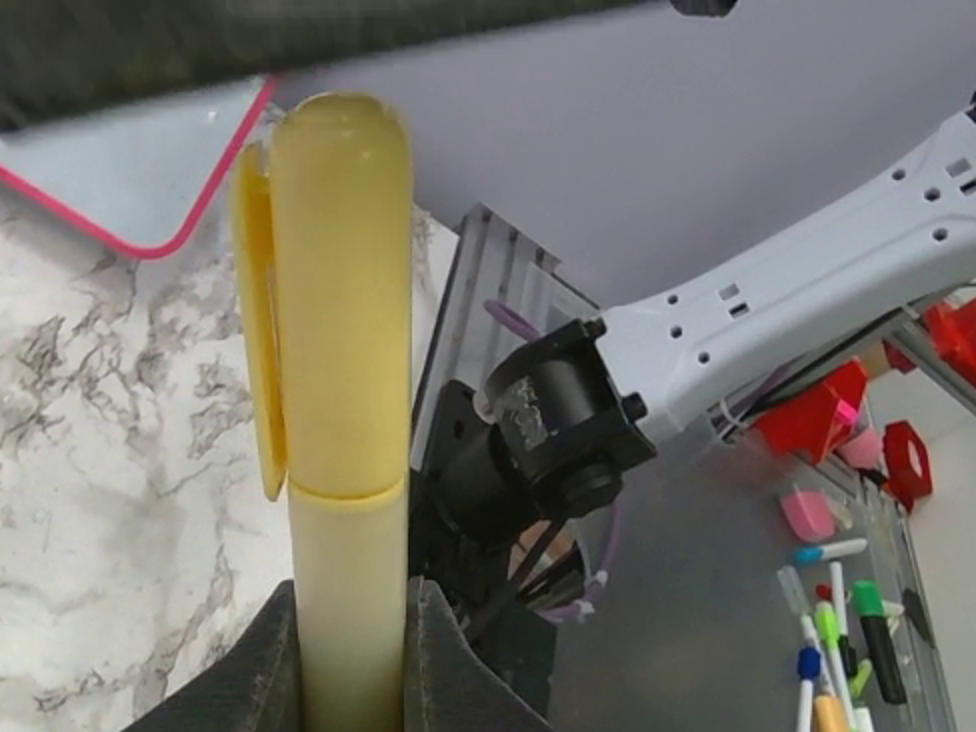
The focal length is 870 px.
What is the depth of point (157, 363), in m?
0.473
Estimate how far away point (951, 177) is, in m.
0.373
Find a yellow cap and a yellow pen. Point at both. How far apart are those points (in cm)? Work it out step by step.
Yellow cap: pixel (337, 261), depth ≈ 8.6 cm
Yellow pen: pixel (343, 541), depth ≈ 10.3 cm
Difference in the image plane ≈ 2.9 cm
Depth difference = 10.3 - 8.6 = 1.7 cm
Total distance = √(difference in the image plane² + depth difference²) = √(2.9² + 1.7²) = 3.4 cm
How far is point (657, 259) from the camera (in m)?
0.737
